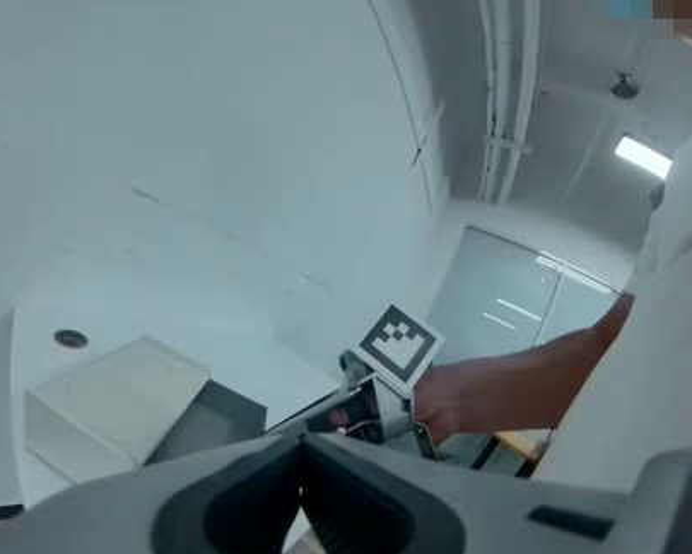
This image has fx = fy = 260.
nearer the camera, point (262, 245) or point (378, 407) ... point (378, 407)
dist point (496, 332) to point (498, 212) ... 1123 millimeters
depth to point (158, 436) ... 183 millimeters
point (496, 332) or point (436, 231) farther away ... point (436, 231)
